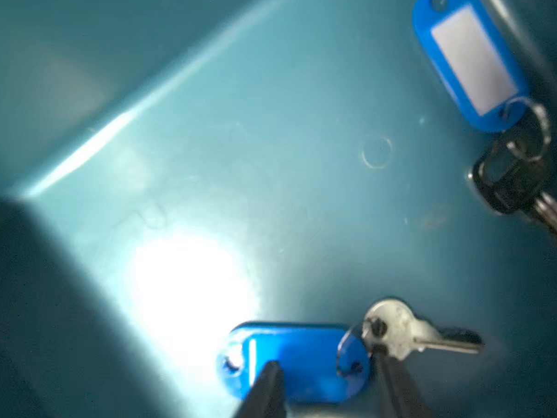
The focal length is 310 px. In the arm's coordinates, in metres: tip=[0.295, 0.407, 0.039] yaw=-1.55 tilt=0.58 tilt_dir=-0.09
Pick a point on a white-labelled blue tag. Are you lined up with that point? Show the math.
White-labelled blue tag: pixel (469, 56)
Going straight down, the gripper lands at: (330, 380)
Gap right in the image ≈ 0.043 m
Gap up in the image ≈ 0.094 m
Image right, in the arm's axes = (cos(yaw), sin(yaw)) = (cos(-1.55), sin(-1.55)) = (0.021, -1.000)
Image up, in the arm's axes = (-sin(yaw), cos(yaw)) = (1.000, 0.021)
Move = gap right · image right + gap up · image up = 0.043 · (0.021, -1.000) + 0.094 · (1.000, 0.021) = (0.095, -0.041) m
New position = tip + move = (0.295, 0.407) + (0.095, -0.041) = (0.390, 0.366) m
Distance to move = √(0.095² + (-0.041)²) = 0.103 m
Lined up (within 0.02 m)? 0.103 ≥ 0.02, so no
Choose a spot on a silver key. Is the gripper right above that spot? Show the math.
Silver key: pixel (404, 329)
Going straight down, the gripper lands at: (330, 380)
Gap right in the image ≈ 0.024 m
Gap up in the image ≈ 0.013 m
Image right, in the arm's axes = (cos(yaw), sin(yaw)) = (cos(-1.55), sin(-1.55)) = (0.021, -1.000)
Image up, in the arm's axes = (-sin(yaw), cos(yaw)) = (1.000, 0.021)
Move = gap right · image right + gap up · image up = 0.024 · (0.021, -1.000) + 0.013 · (1.000, 0.021) = (0.014, -0.024) m
New position = tip + move = (0.295, 0.407) + (0.014, -0.024) = (0.309, 0.383) m
Distance to move = √(0.014² + (-0.024)²) = 0.028 m
Lined up (within 0.02 m)? 0.028 ≥ 0.02, so no
